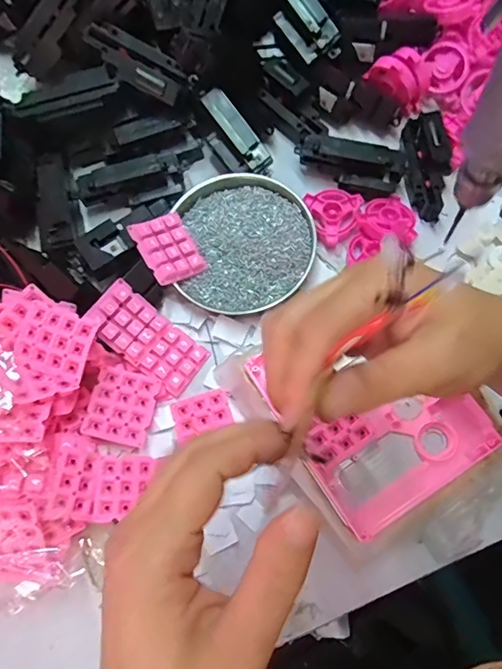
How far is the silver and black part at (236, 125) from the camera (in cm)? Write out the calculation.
Endpoints: (207, 92), (265, 172)
True size ≈ 9.0 cm
Apparent size = sqrt((265 - 207)^2 + (172 - 92)^2) = 99 px
Focal length ≈ 450 px
Depth = focal length * true size / apparent size = 450 * 9.0 / 99 = 40.9 cm
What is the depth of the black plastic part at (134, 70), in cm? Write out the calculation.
Endpoints: (83, 31), (182, 88)
True size ≈ 10.3 cm
Apparent size = sqrt((182 - 83)^2 + (88 - 31)^2) = 114 px
Depth = focal length * true size / apparent size = 450 * 10.3 / 114 = 40.7 cm
